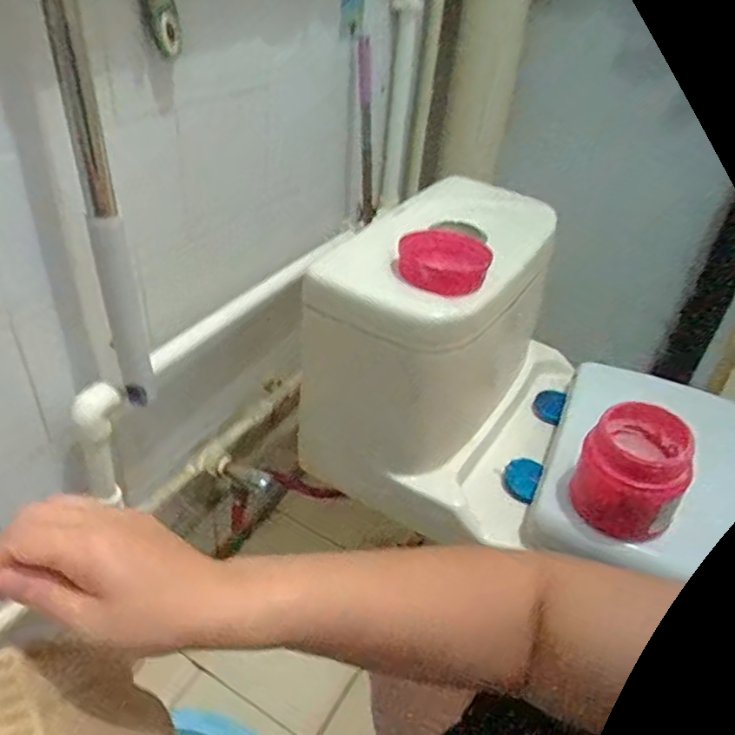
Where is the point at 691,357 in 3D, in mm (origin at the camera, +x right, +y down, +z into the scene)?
(607, -19, 1147)

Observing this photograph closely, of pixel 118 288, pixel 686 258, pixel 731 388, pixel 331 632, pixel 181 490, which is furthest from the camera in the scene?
pixel 731 388

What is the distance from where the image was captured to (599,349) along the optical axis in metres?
1.155

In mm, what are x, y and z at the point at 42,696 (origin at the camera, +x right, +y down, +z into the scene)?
(-177, 179, 334)

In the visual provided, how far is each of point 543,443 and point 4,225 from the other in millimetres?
673

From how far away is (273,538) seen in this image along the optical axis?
1119 millimetres

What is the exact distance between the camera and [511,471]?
0.733 meters

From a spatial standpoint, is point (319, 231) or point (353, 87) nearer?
point (353, 87)

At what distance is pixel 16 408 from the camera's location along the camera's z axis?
1.975 ft

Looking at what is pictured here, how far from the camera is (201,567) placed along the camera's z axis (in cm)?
33.7

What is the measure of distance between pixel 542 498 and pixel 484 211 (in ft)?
1.304

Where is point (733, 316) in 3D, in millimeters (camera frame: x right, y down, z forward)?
(631, -88, 1056)

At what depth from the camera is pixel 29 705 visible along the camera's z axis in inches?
12.72

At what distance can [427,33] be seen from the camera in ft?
3.320

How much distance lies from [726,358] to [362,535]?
752 mm

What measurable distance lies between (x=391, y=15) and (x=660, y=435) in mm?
728

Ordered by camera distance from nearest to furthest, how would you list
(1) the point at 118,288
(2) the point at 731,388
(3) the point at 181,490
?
(1) the point at 118,288 < (3) the point at 181,490 < (2) the point at 731,388

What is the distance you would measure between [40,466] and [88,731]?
0.365m

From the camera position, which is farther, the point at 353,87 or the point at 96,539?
the point at 353,87

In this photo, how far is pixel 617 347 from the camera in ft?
3.775

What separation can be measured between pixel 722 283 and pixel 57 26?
987 millimetres

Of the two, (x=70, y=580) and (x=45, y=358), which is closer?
(x=70, y=580)

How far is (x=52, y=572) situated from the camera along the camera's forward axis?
30.9cm
